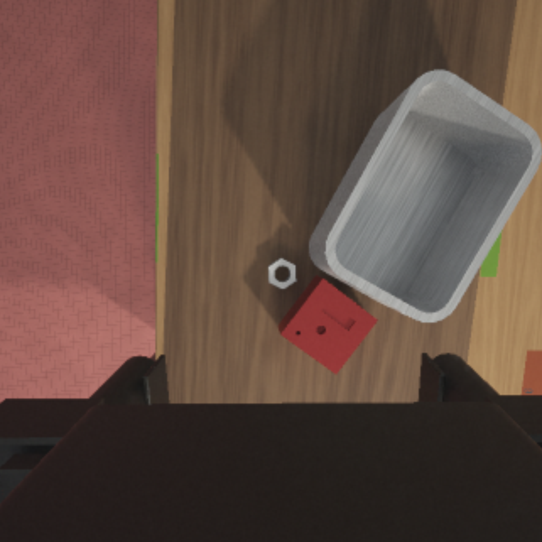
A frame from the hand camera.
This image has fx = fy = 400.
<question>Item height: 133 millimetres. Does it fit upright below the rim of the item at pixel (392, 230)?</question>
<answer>Nope.</answer>
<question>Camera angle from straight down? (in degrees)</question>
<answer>5</answer>
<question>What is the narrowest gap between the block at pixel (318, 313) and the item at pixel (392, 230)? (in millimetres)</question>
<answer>7</answer>
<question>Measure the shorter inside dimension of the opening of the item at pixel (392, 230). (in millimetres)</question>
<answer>106</answer>
